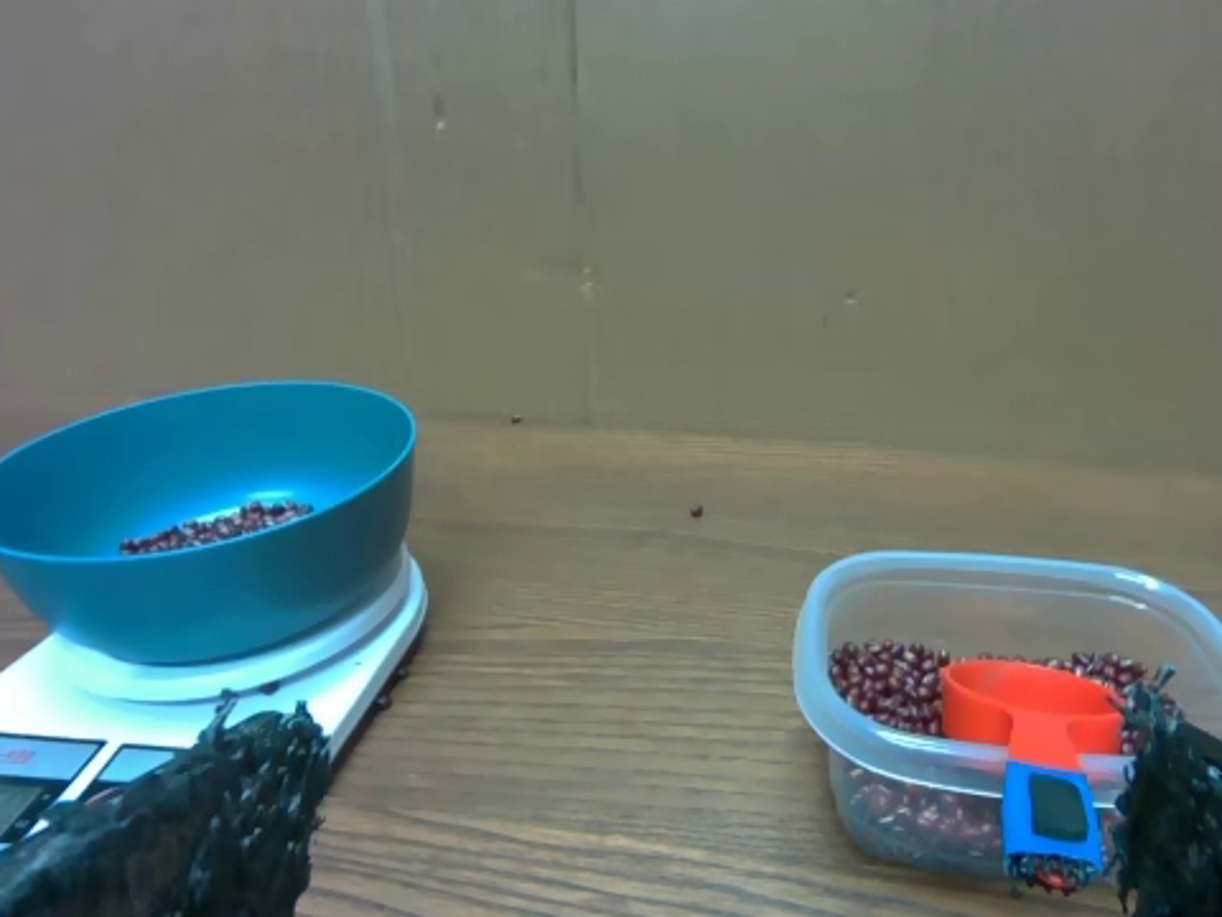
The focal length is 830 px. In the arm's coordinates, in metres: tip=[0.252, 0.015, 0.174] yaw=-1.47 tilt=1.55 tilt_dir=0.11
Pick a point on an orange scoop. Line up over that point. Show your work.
Orange scoop: at (1065, 727)
Spot straight below the gripper: below the picture
Gap right in the picture ≈ 0.106 m
Gap up in the picture ≈ 0.128 m
Picture right, in the arm's axes = (cos(yaw), sin(yaw)) = (cos(-1.47), sin(-1.47)) = (0.101, -0.995)
Picture up, in the arm's axes = (-sin(yaw), cos(yaw)) = (0.995, 0.101)
Move = gap right × picture right + gap up × picture up = 0.106 × (0.101, -0.995) + 0.128 × (0.995, 0.101) = (0.138, -0.093) m
Goal = tip + move = (0.252, 0.015) + (0.138, -0.093) = (0.390, -0.078) m
Length of the move = √(0.138² + (-0.093)²) = 0.166 m
Lined up before moving (within 0.02 m)? 0.166 ≥ 0.02, so no
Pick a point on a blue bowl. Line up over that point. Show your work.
Blue bowl: at (189, 454)
Spot straight below the gripper: below the picture
Gap right in the picture ≈ -0.273 m
Gap up in the picture ≈ 0.297 m
Picture right, in the arm's axes = (cos(yaw), sin(yaw)) = (cos(-1.47), sin(-1.47)) = (0.101, -0.995)
Picture up, in the arm's axes = (-sin(yaw), cos(yaw)) = (0.995, 0.101)
Move = gap right × picture right + gap up × picture up = -0.273 × (0.101, -0.995) + 0.297 × (0.995, 0.101) = (0.268, 0.302) m
Goal = tip + move = (0.252, 0.015) + (0.268, 0.302) = (0.520, 0.317) m
Length of the move = √(0.268² + 0.302²) = 0.404 m
Lined up before moving (within 0.02 m)? 0.404 ≥ 0.02, so no
